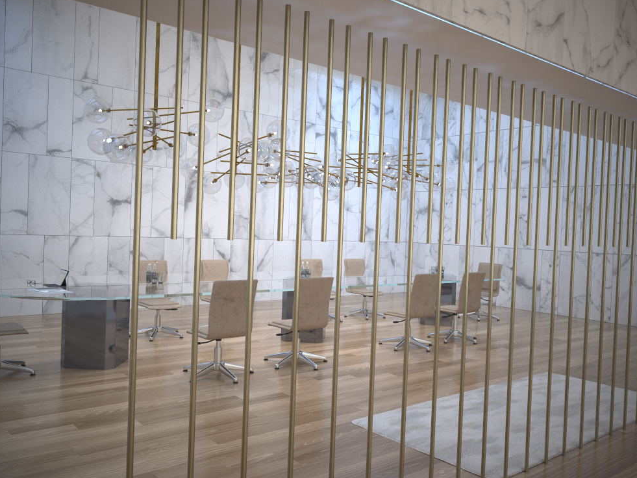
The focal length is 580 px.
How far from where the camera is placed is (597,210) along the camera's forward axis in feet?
35.1

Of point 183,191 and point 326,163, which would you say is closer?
point 326,163

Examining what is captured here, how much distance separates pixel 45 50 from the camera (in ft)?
29.3

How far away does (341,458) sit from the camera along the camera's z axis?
383 centimetres

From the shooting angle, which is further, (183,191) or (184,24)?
(183,191)

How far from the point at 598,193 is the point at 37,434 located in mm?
10010

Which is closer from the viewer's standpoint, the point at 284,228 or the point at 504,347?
the point at 504,347

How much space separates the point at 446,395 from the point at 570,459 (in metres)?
1.54

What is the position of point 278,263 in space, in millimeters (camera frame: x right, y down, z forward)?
(-832, 503, 11890)

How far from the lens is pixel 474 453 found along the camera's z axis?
13.0 feet

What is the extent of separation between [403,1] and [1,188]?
8.01m

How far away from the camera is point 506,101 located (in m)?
4.22

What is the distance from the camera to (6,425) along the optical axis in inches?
165

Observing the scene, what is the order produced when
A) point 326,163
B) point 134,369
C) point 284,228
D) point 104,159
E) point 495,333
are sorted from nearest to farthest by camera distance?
point 134,369, point 326,163, point 495,333, point 104,159, point 284,228

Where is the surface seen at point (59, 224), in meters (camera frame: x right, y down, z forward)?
(-4.13, -0.23, 9.15)

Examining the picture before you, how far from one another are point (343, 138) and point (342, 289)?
10558 mm

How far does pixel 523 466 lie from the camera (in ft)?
12.4

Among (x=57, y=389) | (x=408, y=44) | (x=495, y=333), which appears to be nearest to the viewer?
(x=408, y=44)

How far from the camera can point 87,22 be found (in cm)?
930

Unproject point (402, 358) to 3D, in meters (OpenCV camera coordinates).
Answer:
(1.01, 1.43, 6.89)

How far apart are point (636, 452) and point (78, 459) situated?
3843 millimetres

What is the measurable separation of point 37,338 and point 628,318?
260 inches

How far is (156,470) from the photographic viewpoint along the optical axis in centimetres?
353
